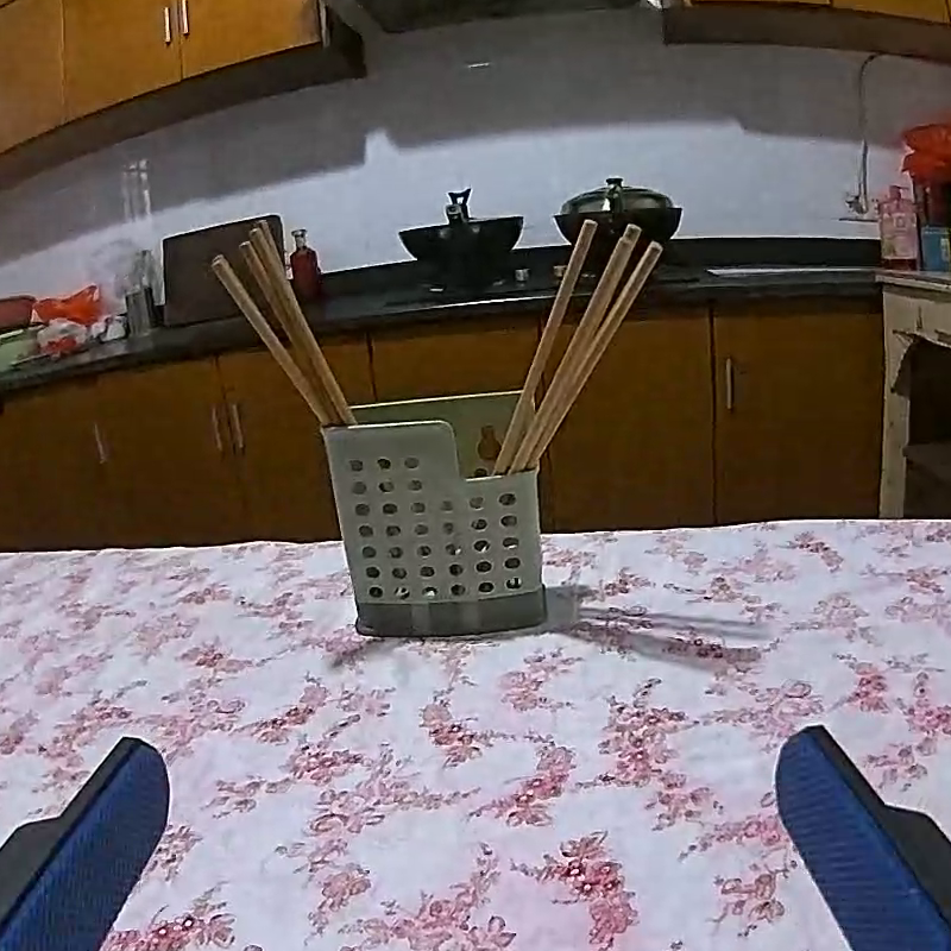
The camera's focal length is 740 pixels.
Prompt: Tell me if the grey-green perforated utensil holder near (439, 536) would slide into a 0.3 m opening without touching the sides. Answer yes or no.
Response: Yes

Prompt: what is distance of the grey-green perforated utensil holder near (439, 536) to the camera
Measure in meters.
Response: Approximately 0.451 m

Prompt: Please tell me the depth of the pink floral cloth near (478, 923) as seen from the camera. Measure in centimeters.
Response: Approximately 25.5 cm

